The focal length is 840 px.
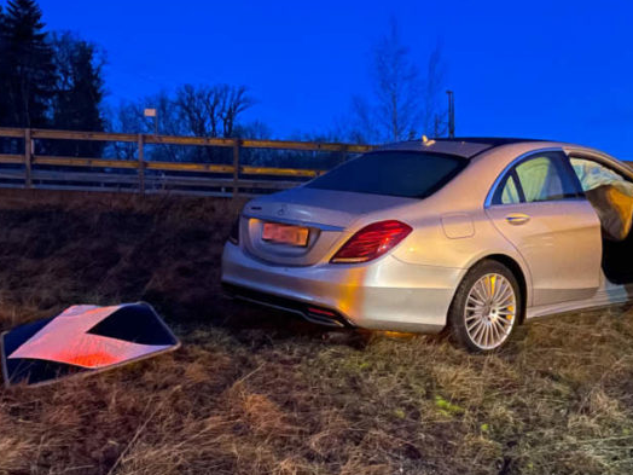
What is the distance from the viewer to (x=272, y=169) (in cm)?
1777

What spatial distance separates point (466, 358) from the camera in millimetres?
5144

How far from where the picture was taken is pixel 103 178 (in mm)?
20476

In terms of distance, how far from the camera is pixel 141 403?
166 inches

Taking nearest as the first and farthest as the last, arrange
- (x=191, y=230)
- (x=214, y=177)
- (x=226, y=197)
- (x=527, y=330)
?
(x=527, y=330), (x=191, y=230), (x=226, y=197), (x=214, y=177)

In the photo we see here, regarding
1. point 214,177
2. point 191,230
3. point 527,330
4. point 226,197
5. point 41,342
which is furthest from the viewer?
point 214,177

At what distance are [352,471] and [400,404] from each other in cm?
106

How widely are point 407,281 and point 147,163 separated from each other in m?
12.7

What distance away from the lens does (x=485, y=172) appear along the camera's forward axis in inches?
219

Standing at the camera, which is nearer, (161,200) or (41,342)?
(41,342)

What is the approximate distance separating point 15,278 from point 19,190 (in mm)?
6474

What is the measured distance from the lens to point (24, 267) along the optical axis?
29.5ft

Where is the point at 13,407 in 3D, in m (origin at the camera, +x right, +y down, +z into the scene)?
(-1.43, 0.81, 4.09)

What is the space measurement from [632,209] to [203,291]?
147 inches

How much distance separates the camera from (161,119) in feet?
154

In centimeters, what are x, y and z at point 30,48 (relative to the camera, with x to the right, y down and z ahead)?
(-1941, -1282, 5953)

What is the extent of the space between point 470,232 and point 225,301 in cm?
251

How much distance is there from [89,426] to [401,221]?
2137mm

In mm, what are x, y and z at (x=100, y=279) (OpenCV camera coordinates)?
(-2057, 412, 8228)

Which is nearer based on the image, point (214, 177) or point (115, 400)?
point (115, 400)

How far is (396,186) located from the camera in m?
5.56

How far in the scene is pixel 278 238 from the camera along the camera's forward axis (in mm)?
5348

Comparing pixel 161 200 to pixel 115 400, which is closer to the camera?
pixel 115 400
